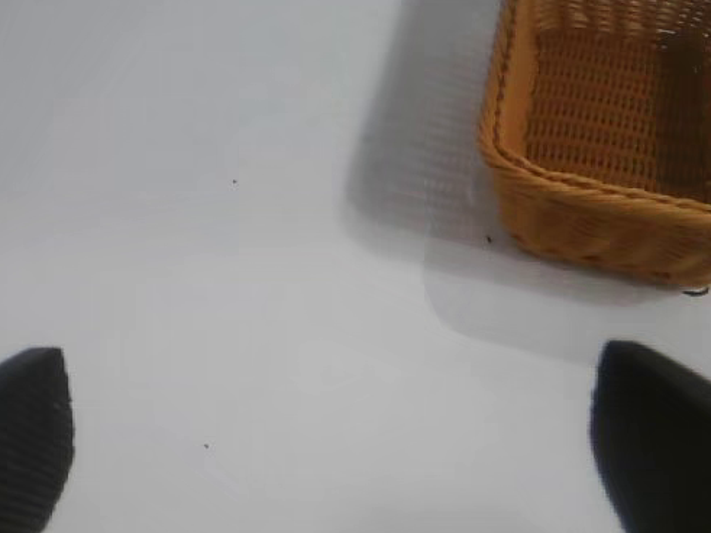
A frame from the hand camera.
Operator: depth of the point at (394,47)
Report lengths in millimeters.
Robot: About 568 millimeters
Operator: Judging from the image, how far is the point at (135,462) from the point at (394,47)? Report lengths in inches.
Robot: About 14.2 inches
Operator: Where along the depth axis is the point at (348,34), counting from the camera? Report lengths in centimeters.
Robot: About 57.5 centimeters
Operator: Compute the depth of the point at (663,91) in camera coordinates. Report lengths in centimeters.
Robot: About 54.1 centimeters
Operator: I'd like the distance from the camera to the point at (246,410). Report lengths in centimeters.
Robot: About 37.9 centimeters
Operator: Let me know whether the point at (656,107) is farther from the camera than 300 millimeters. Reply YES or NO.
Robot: YES
